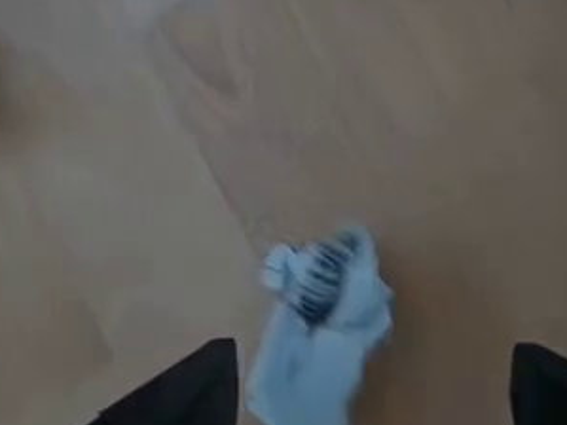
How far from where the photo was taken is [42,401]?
0.522 ft

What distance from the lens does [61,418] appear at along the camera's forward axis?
15.8 cm

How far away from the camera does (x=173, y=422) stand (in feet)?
0.233

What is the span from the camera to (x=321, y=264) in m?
0.137

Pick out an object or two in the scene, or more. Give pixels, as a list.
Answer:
- small white crumpled scrap [319, 340]
